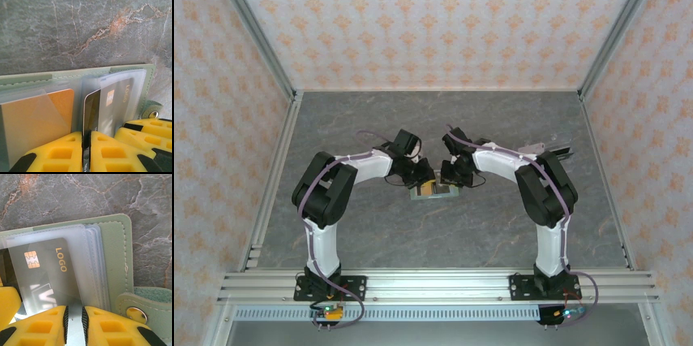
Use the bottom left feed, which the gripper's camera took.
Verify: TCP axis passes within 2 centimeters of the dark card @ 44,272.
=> No
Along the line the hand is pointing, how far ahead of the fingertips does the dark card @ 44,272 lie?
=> 0.6 centimeters
